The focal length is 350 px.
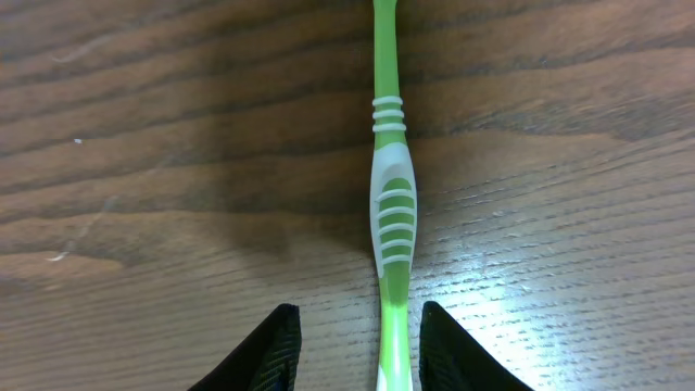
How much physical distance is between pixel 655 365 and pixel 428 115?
10.9 cm

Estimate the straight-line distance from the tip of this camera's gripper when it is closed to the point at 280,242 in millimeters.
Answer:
35

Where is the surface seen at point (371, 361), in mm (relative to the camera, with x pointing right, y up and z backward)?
(8, -58, -123)

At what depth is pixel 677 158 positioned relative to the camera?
0.097 metres

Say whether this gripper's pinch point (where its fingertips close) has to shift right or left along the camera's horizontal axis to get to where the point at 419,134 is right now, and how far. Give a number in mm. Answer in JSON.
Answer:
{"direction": "right", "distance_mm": 21}

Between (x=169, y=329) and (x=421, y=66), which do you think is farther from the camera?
(x=169, y=329)

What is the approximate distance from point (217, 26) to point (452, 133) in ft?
0.243

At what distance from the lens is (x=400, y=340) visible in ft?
0.355

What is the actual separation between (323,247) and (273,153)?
0.034 m

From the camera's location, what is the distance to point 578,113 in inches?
3.80

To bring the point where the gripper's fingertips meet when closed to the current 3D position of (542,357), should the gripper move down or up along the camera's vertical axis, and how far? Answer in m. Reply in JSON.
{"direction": "down", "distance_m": 0.020}

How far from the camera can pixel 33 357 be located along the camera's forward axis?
0.456ft

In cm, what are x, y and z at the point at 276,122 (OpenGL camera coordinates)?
(-2.2, 2.2, -10.6)

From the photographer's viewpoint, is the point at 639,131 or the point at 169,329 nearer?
the point at 639,131

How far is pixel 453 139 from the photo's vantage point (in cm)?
10.2

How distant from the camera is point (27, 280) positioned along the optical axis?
13.0 centimetres

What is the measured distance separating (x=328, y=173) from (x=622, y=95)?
0.084 m

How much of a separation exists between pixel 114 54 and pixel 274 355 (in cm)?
10.0

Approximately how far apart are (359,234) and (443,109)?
4.5cm

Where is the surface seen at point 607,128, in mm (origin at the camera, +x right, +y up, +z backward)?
(71, 19, -97)

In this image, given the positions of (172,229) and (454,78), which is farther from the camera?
(172,229)

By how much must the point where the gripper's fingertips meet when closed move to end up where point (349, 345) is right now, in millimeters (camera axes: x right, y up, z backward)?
(1, -18, -27)

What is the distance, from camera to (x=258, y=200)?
113 mm

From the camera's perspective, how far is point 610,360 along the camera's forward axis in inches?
4.46

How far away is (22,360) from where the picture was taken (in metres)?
0.140
